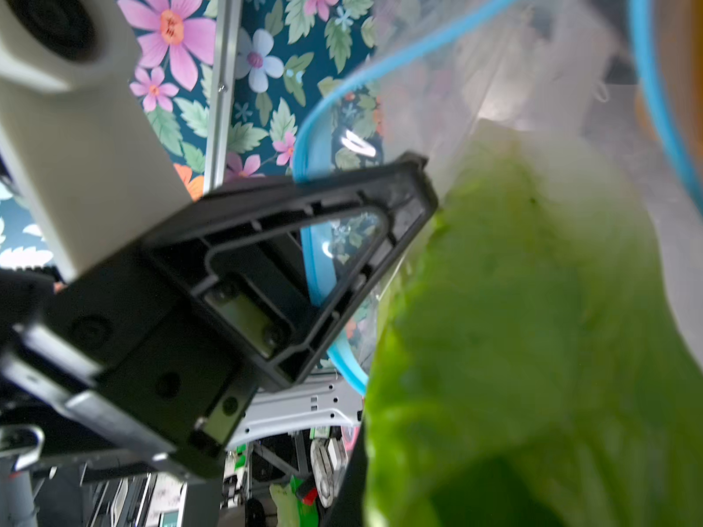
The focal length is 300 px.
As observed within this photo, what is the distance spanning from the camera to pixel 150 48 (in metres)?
0.470

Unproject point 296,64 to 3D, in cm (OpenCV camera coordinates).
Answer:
(-9.4, -33.2, 53.0)

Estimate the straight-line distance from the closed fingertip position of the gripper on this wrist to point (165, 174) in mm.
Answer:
115

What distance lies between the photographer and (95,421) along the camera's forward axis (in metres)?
0.086

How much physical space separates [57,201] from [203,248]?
0.040 m

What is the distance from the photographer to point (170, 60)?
0.481m

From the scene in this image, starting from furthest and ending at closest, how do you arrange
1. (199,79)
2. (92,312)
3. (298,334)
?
1. (199,79)
2. (298,334)
3. (92,312)

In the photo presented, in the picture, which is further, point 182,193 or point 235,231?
point 182,193

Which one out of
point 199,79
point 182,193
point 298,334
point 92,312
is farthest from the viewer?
point 199,79

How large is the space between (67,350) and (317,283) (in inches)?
2.40

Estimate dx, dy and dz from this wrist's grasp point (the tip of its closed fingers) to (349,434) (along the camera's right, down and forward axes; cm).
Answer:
(-0.9, 34.8, 65.2)

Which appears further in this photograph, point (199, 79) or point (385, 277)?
point (199, 79)

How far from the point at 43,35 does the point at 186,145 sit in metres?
0.515

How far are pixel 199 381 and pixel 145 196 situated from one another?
2.48 inches

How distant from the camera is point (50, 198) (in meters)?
0.089

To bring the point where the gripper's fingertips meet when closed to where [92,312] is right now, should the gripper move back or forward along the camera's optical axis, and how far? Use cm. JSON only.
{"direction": "back", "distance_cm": 1.7}

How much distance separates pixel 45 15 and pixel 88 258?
0.059 meters

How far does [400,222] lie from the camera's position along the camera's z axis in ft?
0.257

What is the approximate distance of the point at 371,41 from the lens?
541 mm

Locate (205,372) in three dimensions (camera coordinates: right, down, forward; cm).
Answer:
(-4.5, 3.1, 9.8)

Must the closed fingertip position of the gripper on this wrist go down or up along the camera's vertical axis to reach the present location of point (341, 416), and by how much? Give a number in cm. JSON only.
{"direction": "down", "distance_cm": 14.3}

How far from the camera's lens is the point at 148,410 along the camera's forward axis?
88 millimetres

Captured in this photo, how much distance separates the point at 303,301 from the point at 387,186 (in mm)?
51

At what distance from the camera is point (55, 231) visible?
90mm

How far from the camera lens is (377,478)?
62 millimetres

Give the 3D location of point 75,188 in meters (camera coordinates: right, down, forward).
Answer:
(-0.079, -0.020, 0.093)

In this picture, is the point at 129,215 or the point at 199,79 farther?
the point at 199,79
